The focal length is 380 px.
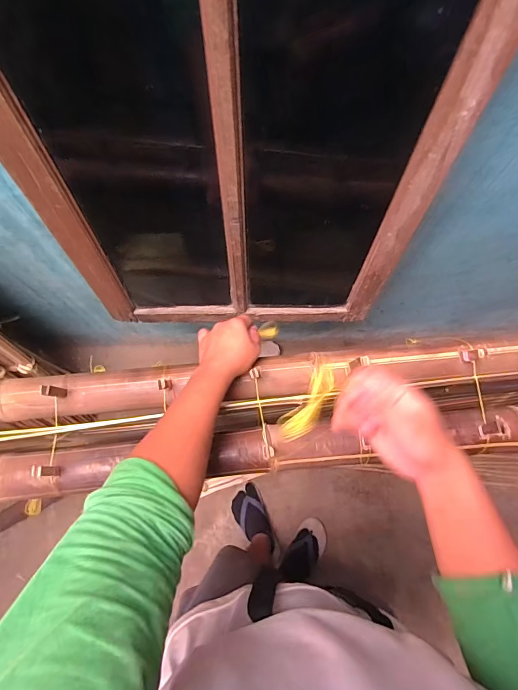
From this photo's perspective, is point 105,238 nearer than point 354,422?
No

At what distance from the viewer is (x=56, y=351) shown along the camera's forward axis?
1.454 m

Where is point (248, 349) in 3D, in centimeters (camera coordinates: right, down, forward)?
(-1.5, 0.7, 57.4)

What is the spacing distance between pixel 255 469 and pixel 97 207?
0.673 metres

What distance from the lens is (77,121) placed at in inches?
28.90

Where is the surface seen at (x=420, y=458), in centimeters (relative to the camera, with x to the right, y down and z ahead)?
(15.9, 11.2, 37.1)

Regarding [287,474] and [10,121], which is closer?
[10,121]

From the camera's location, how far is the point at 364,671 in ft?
1.029

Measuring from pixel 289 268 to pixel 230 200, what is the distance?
599 mm

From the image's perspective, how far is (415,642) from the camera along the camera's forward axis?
357mm

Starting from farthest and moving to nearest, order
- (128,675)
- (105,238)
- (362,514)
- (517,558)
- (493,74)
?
1. (362,514)
2. (105,238)
3. (493,74)
4. (517,558)
5. (128,675)

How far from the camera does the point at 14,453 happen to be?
590 millimetres

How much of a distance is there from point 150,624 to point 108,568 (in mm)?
50

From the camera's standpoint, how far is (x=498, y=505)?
139.2 cm

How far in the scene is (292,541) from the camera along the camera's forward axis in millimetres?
1315

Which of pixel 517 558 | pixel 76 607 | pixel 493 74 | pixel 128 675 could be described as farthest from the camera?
pixel 493 74

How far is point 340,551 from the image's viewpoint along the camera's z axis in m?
1.293

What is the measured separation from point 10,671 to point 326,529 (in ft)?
4.131

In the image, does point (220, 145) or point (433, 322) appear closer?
point (220, 145)

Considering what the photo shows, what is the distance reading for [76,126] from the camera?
738 mm

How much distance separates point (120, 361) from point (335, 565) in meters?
1.095

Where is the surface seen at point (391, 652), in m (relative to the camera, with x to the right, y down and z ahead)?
(0.118, 0.275, 0.337)

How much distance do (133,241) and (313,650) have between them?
86.5 cm
